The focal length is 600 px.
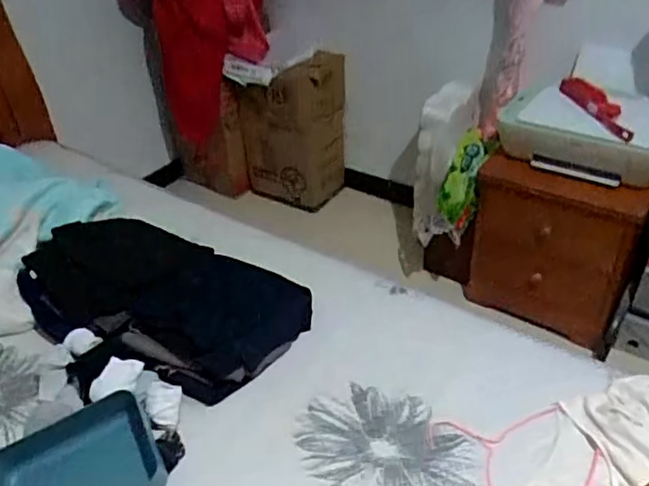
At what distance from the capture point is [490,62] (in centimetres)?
175.1

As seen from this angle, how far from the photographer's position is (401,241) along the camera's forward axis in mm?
2420

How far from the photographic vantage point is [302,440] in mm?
996

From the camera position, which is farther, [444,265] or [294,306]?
[444,265]

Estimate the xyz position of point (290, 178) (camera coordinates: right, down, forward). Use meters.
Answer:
(-0.132, -0.251, 2.316)

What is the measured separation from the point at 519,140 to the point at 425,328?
1.842 feet

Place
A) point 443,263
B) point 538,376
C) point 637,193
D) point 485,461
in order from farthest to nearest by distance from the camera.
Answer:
point 443,263
point 637,193
point 538,376
point 485,461

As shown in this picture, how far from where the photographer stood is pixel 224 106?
77.63 inches

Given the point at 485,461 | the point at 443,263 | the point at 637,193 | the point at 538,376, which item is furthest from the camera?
the point at 443,263

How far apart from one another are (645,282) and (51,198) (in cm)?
149.3

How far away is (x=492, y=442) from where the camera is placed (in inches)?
37.76

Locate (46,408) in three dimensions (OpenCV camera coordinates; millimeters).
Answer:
(-498, 297, 1051)

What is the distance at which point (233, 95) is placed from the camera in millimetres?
2032

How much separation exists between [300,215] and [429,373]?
117.7cm

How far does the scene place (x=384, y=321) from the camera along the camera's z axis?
3.892 ft

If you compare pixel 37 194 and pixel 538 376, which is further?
pixel 37 194

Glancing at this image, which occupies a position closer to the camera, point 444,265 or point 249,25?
point 249,25

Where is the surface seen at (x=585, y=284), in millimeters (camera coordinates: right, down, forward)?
(673, 108, 1555)

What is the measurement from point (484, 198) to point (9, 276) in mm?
1152

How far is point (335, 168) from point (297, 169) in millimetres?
232

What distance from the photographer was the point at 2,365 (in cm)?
116.6

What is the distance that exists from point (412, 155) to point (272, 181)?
53.6cm

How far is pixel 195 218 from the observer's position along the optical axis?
141.5cm
